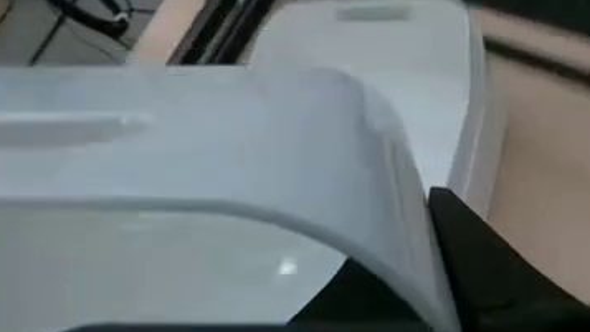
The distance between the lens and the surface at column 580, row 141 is 12.5 in.
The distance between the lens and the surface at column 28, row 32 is 91.0 in.
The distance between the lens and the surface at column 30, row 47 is 88.8 in.
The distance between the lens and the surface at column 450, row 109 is 12.6 in.
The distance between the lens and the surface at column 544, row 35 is 14.8 in.
